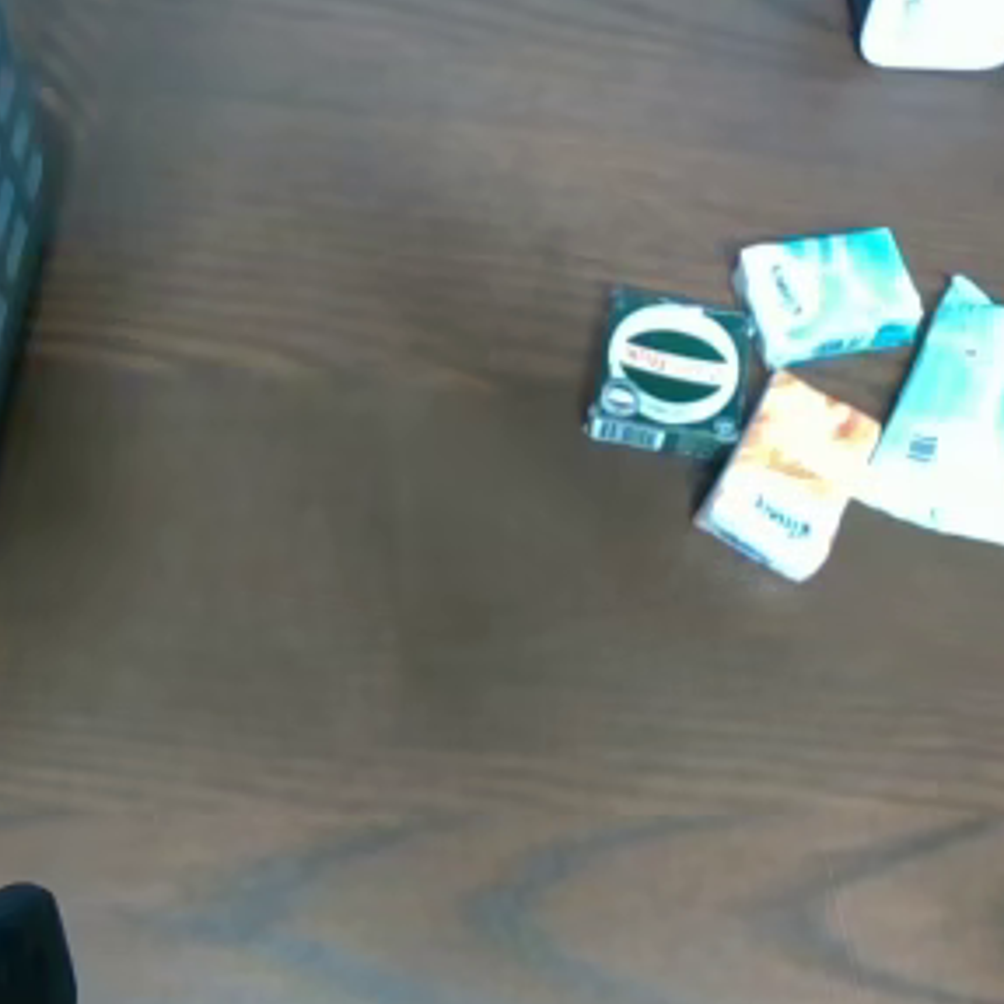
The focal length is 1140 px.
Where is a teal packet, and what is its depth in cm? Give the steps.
Position in the image: (830, 292)
Edges: (750, 308), (909, 282)
Size in pixels = sqrt((909 - 750)**2 + (308 - 282)**2) = 161 px
Real size ~ 7.3 cm
Depth = focal length * real size / size in pixels = 1140 * 7.3 / 161 = 51.7 cm
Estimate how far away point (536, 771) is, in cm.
43.8
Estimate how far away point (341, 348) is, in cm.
48.8
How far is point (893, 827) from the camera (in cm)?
45.0
